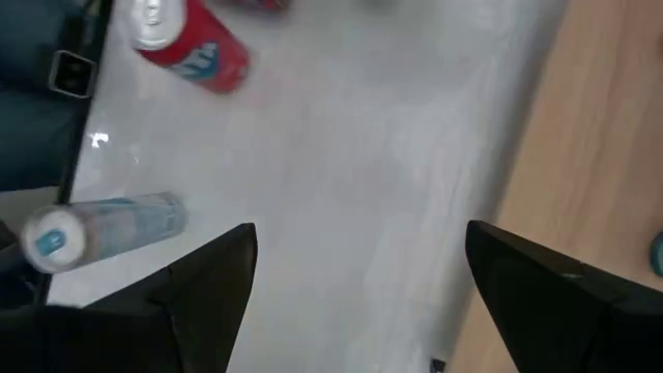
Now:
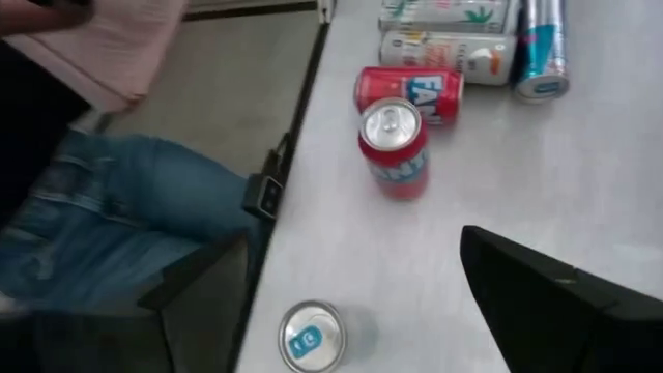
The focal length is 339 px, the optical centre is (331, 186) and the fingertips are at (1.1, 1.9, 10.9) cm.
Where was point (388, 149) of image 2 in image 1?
[162, 46]
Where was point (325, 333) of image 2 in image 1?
[70, 234]
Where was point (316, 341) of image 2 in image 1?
[61, 241]
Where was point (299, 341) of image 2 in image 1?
[44, 242]
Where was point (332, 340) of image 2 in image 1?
[77, 240]
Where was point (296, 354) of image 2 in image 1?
[42, 252]
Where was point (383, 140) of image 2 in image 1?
[150, 37]
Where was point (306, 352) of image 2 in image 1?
[52, 250]
